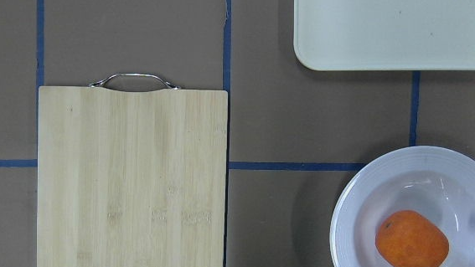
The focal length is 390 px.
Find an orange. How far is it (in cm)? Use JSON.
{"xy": [410, 243], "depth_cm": 44.0}
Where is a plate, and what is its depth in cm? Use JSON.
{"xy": [427, 180], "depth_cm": 48.0}
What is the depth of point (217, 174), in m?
0.49
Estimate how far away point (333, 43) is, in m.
0.49
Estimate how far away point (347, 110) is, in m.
0.50
